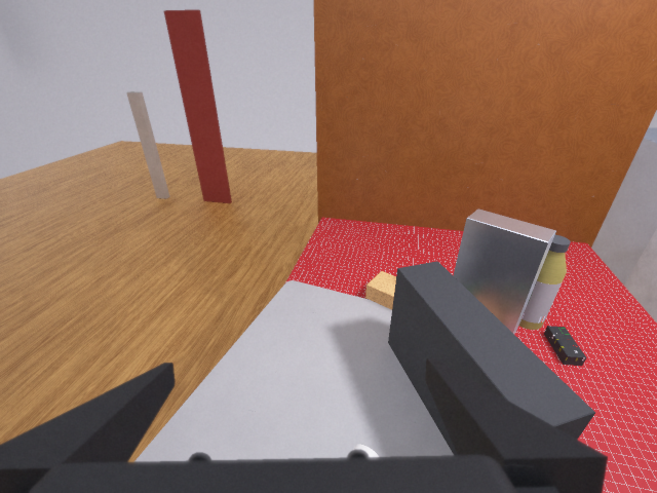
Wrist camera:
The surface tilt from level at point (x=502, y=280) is 90°.
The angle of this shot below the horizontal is 31°.
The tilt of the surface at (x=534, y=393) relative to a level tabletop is 0°.
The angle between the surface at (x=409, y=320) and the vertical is 0°.
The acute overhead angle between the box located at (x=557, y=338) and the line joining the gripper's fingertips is 83°.
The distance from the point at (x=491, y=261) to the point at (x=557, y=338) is 16.0 cm.
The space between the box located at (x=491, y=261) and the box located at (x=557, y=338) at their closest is 4.0 cm.
